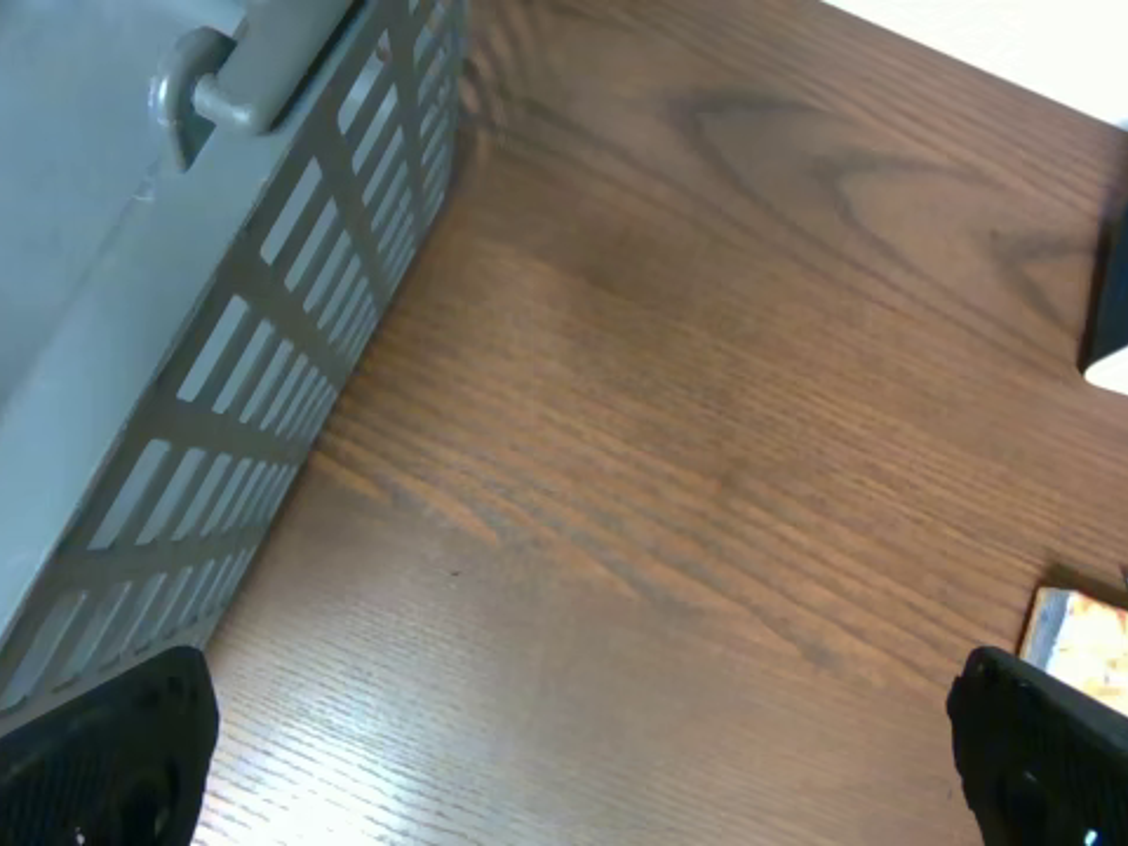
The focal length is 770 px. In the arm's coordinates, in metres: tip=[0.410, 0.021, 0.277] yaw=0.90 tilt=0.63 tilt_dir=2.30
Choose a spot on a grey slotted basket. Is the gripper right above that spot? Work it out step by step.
Grey slotted basket: at (135, 579)
Where the gripper would land: (504, 588)
Offset right in the image ≈ -0.101 m
Offset up in the image ≈ 0.009 m
Image right, in the arm's axes = (cos(yaw), sin(yaw)) = (cos(0.90), sin(0.90)) = (0.622, 0.783)
Image up, in the arm's axes = (-sin(yaw), cos(yaw)) = (-0.783, 0.622)
Move = offset right * image right + offset up * image up = -0.101 * (0.622, 0.783) + 0.009 * (-0.783, 0.622) = (-0.070, -0.073) m
New position = tip + move = (0.410, 0.021) + (-0.070, -0.073) = (0.340, -0.052) m
Length of the move = sqrt((-0.070)^2 + (-0.073)^2) = 0.101 m
Lined up (within 0.02 m)? 0.101 >= 0.02, so no
